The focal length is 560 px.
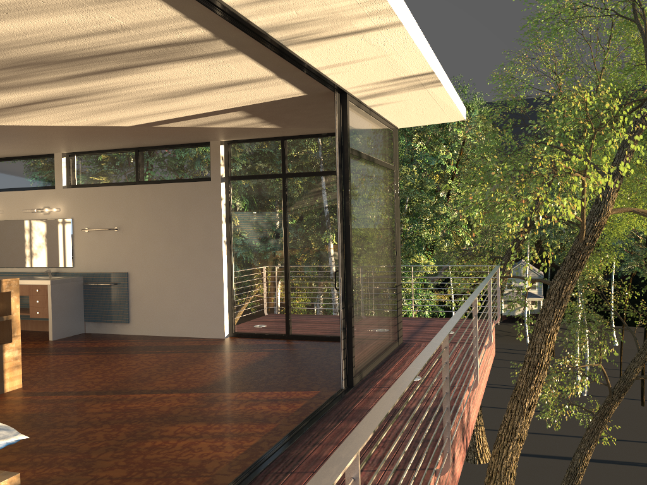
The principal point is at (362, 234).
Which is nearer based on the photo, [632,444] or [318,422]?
[318,422]

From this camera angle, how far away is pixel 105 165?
298 inches

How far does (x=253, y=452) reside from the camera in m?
3.39

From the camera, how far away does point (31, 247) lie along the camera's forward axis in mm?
7823

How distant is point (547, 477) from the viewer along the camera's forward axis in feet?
81.6

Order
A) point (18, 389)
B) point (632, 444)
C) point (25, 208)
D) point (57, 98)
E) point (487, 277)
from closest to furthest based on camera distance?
point (57, 98) → point (18, 389) → point (487, 277) → point (25, 208) → point (632, 444)

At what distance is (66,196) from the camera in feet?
25.1

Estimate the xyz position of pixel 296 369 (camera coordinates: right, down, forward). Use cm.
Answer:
(-63, 130, 536)

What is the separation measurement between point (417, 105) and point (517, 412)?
5.06m

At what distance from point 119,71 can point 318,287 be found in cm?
379

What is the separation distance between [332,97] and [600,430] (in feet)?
39.5

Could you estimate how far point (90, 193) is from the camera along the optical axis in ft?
24.8

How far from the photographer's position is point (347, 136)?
4.67m

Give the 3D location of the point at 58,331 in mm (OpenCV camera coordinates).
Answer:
(-3905, 1255, 7167)

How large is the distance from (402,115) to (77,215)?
186 inches

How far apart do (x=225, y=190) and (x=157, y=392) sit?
3018 millimetres

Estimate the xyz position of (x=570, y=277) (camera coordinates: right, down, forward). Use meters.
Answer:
(3.23, 0.67, 8.65)

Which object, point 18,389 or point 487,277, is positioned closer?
point 18,389

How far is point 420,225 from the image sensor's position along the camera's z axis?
20.0 m

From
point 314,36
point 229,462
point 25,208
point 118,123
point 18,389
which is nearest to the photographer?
point 229,462

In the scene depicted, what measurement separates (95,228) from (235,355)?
2.89 meters

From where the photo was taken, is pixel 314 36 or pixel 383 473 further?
pixel 314 36

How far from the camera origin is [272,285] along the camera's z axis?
6898 millimetres
